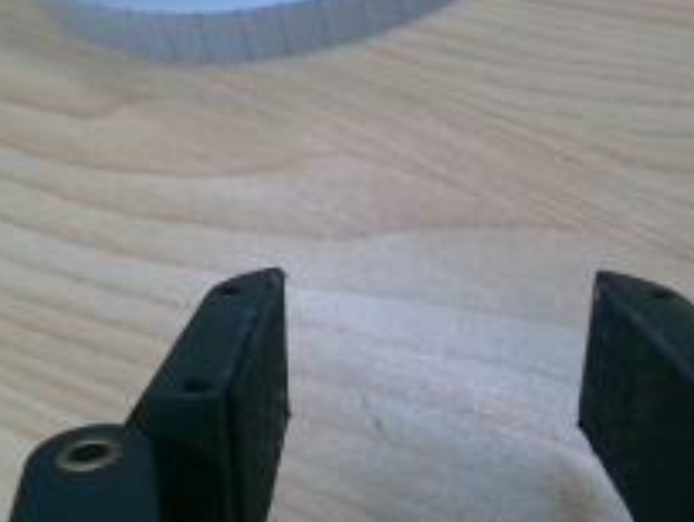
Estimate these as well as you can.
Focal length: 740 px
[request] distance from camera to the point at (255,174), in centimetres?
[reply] The camera is 16.8 centimetres from the point at (255,174).
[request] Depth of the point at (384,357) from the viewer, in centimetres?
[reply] Depth: 13.5 centimetres.
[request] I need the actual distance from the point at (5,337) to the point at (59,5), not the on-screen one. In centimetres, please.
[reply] Straight line: 10.2 centimetres.
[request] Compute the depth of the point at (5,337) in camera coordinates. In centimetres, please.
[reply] The point at (5,337) sits about 15.2 centimetres away.
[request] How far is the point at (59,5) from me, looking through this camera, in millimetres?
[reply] Estimated at 207 millimetres.
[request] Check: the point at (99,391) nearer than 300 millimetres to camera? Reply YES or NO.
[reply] YES
